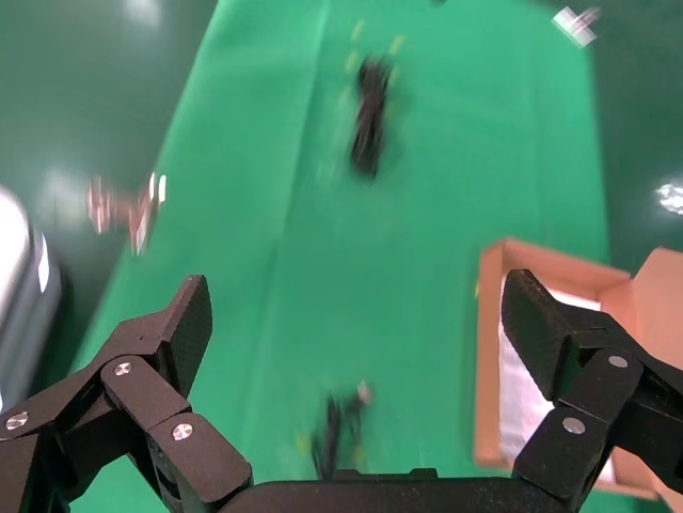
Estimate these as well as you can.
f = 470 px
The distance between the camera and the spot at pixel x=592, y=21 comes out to 62.4 centimeters.
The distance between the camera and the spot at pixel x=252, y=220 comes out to 42.3 centimeters.
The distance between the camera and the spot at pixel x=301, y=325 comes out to 42.2 centimeters.
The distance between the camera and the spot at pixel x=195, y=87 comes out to 42.8 centimeters.
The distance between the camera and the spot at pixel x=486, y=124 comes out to 53.4 centimeters.
